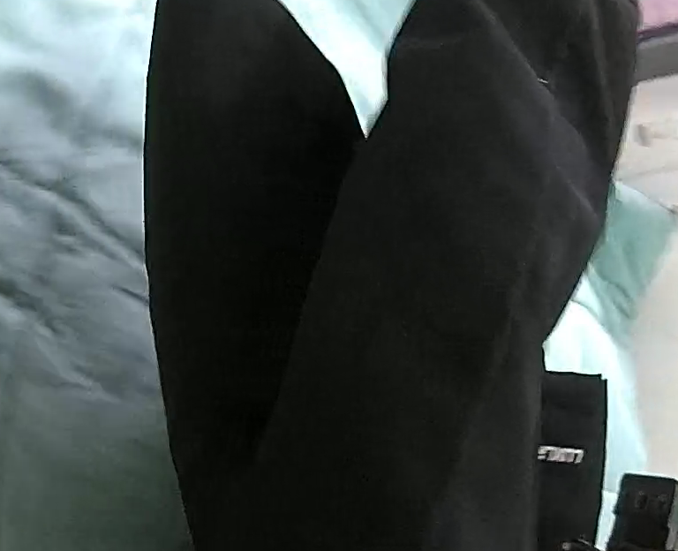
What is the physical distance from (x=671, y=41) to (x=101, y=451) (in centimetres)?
112.2

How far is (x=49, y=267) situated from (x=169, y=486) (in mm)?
101

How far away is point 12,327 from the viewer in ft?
0.562

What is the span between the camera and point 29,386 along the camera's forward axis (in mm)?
171

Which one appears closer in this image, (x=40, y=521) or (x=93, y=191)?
(x=40, y=521)

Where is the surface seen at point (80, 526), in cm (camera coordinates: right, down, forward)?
(-9.4, 8.7, 16.6)

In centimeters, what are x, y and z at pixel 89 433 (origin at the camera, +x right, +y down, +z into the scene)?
(-9.4, 5.7, 18.4)

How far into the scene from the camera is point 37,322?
182 mm

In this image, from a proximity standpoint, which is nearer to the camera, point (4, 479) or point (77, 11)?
point (4, 479)

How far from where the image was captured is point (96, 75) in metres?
0.226

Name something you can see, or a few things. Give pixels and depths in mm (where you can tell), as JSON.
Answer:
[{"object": "pillow", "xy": [637, 242], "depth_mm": 893}, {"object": "large black garment", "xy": [381, 321]}]

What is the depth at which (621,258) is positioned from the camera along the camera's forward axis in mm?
912

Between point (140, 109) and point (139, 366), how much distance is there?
12.7 cm

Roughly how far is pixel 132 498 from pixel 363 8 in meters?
0.524

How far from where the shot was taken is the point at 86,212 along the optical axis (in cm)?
21.3

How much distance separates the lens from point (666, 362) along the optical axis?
95.8cm

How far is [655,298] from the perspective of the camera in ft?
3.321
